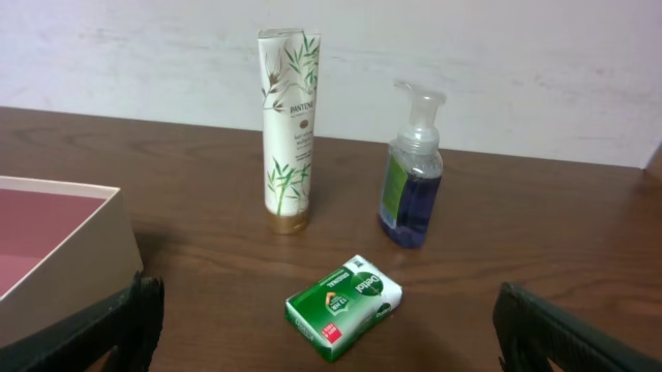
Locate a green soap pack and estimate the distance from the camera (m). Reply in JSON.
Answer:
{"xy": [343, 304], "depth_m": 0.265}

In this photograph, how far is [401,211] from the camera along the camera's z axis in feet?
1.165

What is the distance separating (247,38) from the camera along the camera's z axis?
0.544 meters

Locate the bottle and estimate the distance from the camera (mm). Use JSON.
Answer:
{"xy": [411, 177], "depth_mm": 331}

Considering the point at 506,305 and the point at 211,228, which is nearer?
the point at 506,305

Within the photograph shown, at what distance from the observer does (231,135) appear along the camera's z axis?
1.959 feet

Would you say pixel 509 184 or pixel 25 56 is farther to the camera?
pixel 25 56

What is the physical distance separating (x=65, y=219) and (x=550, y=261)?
486 millimetres

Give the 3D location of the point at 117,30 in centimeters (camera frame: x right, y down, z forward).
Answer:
(-34.9, -25.6, 55.1)

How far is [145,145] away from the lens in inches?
21.27

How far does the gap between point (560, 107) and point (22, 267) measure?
29.70 inches

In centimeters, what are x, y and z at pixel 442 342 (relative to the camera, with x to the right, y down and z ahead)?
(9.4, 13.1, 27.5)

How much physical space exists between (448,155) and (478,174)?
0.234ft

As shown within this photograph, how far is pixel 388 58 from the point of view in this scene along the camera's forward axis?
544 millimetres

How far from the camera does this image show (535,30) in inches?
20.01

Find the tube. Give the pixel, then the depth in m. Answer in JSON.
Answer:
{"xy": [287, 123], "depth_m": 0.313}

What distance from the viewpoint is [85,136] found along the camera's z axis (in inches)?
21.60

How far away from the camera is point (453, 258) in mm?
364

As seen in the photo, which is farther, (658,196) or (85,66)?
(85,66)

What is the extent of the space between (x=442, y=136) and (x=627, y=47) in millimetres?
298
